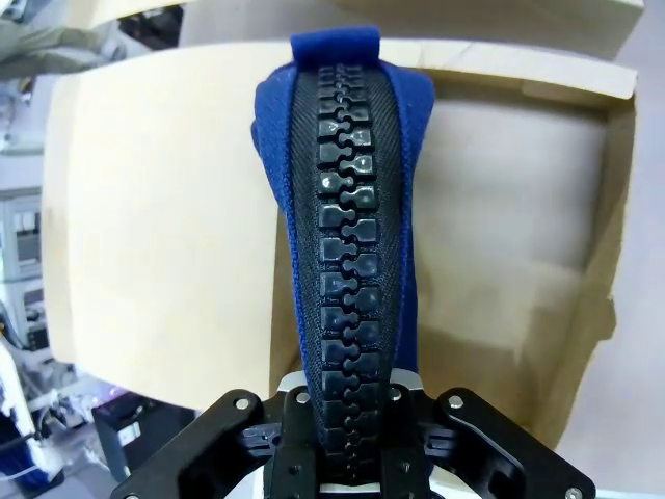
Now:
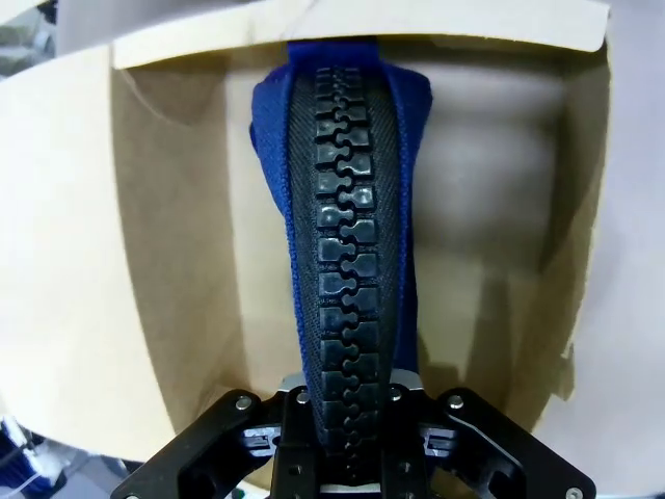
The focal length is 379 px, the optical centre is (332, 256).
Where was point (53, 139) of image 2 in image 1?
[226, 109]
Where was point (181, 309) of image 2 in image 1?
hidden
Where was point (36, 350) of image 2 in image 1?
[146, 294]
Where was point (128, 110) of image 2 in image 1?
hidden
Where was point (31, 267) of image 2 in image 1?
[170, 214]
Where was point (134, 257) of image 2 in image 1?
[282, 215]
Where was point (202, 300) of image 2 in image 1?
hidden
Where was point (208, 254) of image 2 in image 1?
hidden
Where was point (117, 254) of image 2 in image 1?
[270, 209]
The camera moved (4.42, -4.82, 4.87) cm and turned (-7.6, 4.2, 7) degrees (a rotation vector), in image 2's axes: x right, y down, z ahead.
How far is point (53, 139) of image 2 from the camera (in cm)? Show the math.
Same point in image 1: (226, 109)
Lens distortion: too large to triangulate
Estimated depth ~ 14.0 cm
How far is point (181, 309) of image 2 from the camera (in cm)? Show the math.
Same point in image 1: hidden, so can't triangulate
Estimated depth ~ 19.8 cm
